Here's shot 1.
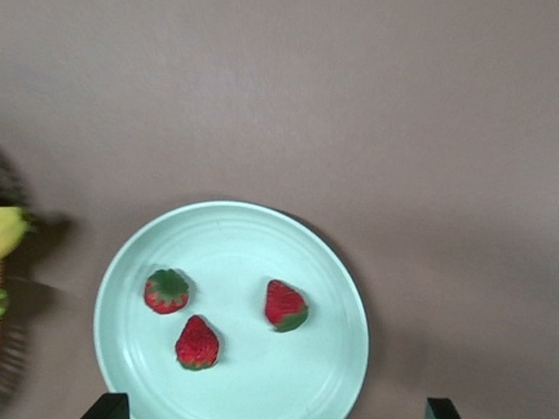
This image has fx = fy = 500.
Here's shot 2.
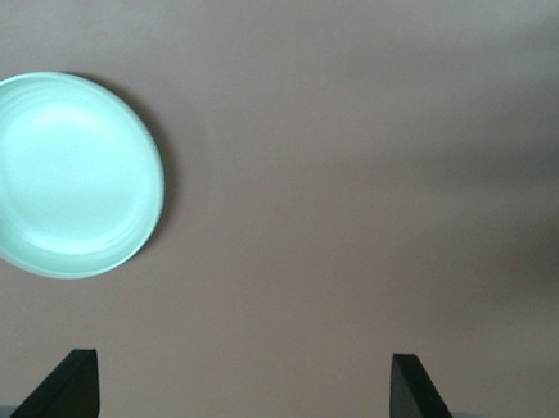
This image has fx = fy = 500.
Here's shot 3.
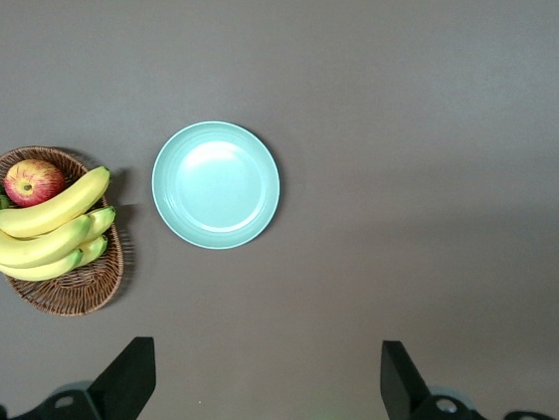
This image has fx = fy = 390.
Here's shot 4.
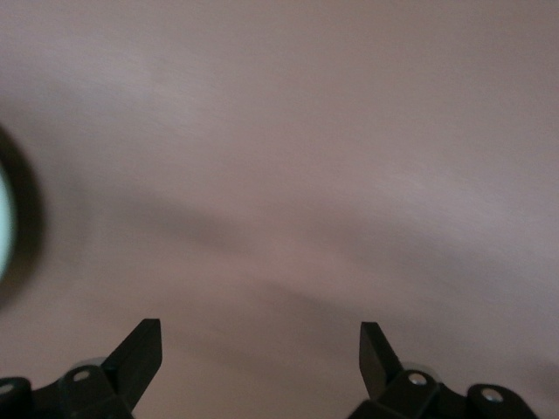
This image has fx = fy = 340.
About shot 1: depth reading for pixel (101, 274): 15 inches.
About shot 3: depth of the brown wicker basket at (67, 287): 26 inches.
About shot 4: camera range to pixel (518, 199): 11 inches.
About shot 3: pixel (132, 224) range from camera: 25 inches.
